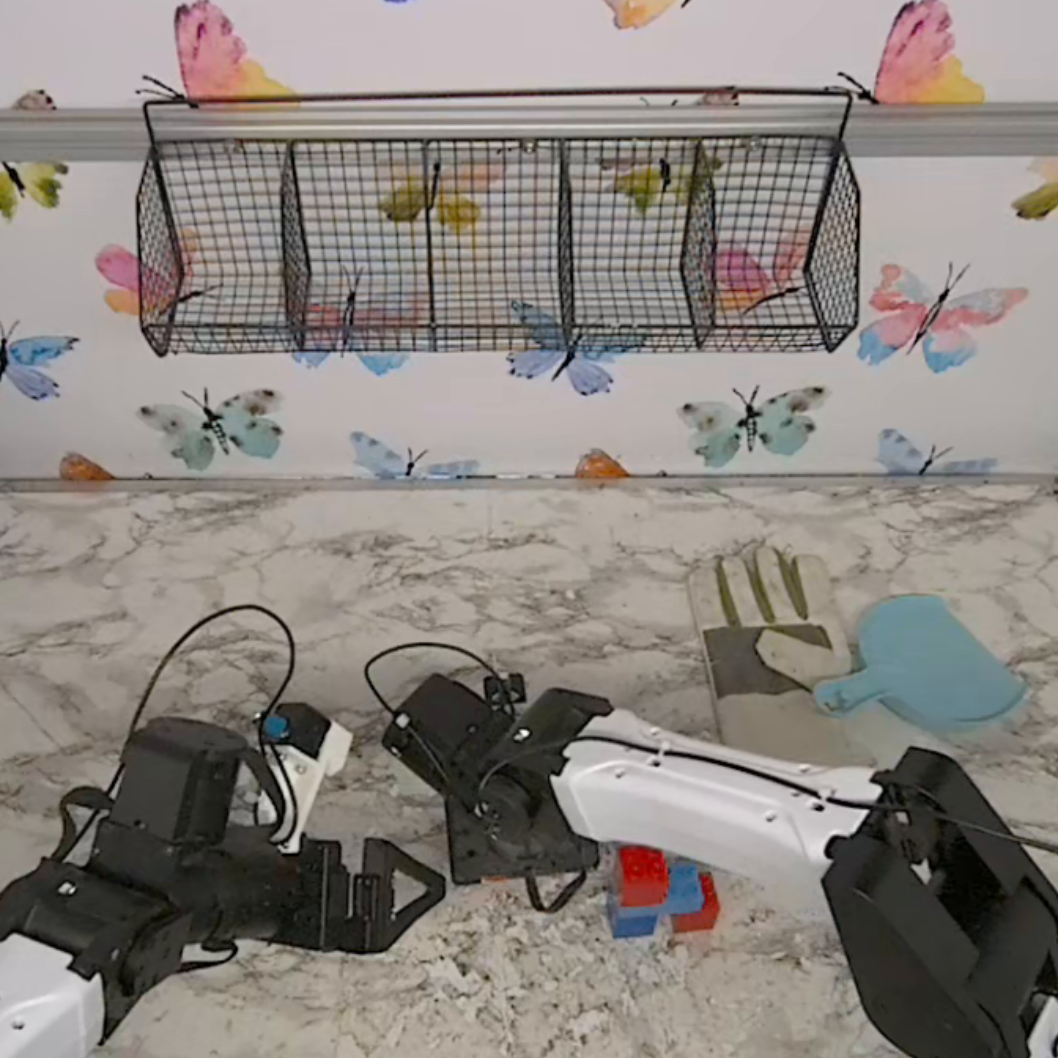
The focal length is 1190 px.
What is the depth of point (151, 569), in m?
1.16
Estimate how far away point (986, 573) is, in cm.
116.4
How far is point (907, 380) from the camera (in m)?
1.17
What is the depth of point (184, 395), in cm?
119.4
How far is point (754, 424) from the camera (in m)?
1.22
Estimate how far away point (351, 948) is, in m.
0.71
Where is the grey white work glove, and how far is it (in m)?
(791, 603), 1.123 m
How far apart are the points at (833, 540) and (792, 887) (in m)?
0.69
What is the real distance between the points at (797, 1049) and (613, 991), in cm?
13.9
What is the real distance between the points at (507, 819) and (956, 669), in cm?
58.4
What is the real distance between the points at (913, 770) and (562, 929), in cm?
43.3
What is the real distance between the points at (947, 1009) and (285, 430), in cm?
89.1
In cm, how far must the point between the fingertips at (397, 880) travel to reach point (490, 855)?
7.6
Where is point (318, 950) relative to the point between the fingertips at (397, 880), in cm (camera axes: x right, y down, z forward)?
-4.0, 1.6, -10.4
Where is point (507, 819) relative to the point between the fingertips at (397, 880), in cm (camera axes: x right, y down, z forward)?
7.1, -6.2, -11.0
